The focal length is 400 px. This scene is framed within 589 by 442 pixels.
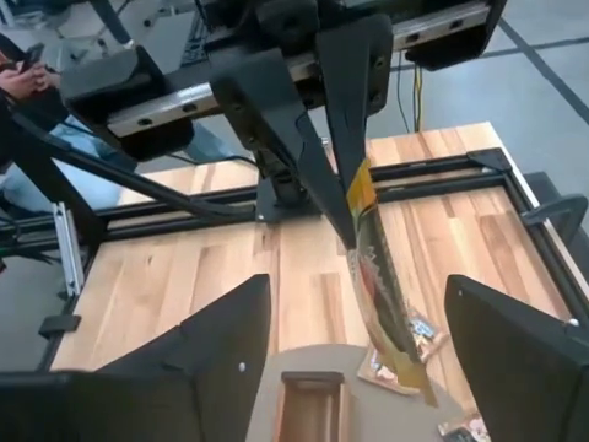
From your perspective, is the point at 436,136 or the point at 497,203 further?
the point at 436,136

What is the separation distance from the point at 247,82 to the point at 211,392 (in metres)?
0.116

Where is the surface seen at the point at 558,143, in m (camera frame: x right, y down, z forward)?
(1.318, -0.389, 1.873)

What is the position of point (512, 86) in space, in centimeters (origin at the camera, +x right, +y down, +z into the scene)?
(130.0, -80.2, 226.7)

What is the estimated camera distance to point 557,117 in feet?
6.583

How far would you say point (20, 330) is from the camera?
1674 millimetres

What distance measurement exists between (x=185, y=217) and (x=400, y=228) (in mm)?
378

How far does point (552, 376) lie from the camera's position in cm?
6.2

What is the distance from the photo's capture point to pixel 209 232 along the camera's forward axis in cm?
71.4

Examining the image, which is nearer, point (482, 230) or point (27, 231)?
point (482, 230)

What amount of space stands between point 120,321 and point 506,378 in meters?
0.637

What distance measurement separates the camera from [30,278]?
1868mm

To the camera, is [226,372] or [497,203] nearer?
[226,372]

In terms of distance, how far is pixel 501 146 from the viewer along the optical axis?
0.705 meters

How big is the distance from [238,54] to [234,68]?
0.039ft

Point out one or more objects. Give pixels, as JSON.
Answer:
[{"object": "yellow-orange tea packet", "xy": [384, 295]}]

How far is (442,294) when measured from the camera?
21.28 inches

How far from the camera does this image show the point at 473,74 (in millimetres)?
2430
